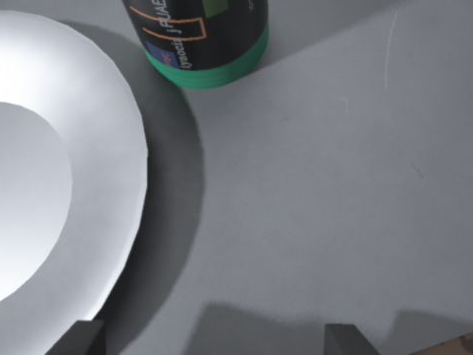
Which way should the end effector shift to line up with the plate at column 12, row 182, left or right?
For the plate at column 12, row 182, it's left.
Pixel column 365, row 230 — how far ahead of the fingertips along the approach axis in mm?
39 millimetres or so.
On the wrist camera, does the arm need to shift up or down to be pointed dead at the plate at column 12, row 182?
Go up to aim at the plate at column 12, row 182.
Up or down, going by the wrist camera, to point the end effector at pixel column 314, row 62?
Up, in its own frame.
